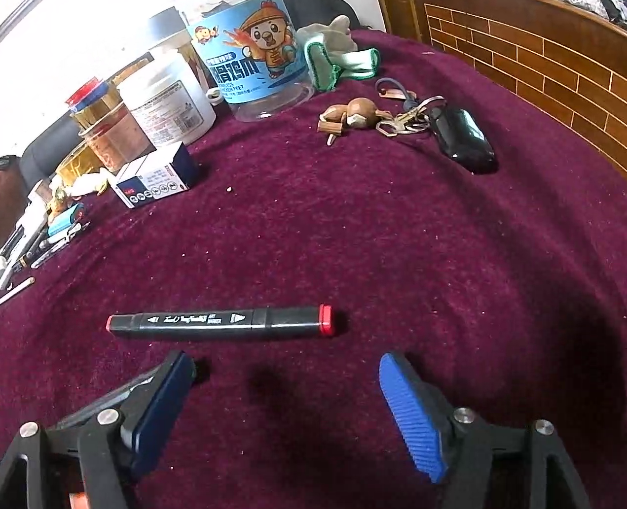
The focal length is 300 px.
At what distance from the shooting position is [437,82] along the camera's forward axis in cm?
22.7

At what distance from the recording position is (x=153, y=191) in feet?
0.810

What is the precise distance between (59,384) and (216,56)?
318mm

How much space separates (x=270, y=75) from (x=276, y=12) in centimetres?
6.7

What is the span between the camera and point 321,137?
240 millimetres

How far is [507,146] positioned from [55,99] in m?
1.876

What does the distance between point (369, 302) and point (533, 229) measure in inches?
3.86

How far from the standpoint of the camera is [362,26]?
1.156 metres

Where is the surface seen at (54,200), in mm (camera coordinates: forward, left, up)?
(333, 394, 91)

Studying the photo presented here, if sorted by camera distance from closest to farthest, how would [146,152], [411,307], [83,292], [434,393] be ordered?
[434,393] < [411,307] < [83,292] < [146,152]

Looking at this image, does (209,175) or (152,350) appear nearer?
(152,350)

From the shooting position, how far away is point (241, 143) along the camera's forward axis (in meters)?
0.272

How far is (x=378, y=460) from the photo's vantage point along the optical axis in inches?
3.80

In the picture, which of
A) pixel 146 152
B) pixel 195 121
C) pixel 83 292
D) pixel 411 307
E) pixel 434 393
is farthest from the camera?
pixel 146 152

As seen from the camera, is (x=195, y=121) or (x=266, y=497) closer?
(x=266, y=497)

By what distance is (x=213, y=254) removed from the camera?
0.190 meters

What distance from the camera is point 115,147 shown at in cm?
30.9

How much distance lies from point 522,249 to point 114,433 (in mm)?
182

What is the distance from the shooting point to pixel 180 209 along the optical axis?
23.4 centimetres

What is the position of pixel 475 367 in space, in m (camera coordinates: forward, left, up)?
(0.108, -0.070, -0.046)

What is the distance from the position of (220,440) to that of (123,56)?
1.684m

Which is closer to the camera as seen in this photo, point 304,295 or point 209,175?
point 304,295

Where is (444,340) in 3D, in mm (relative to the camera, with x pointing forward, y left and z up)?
(120, -58, -36)
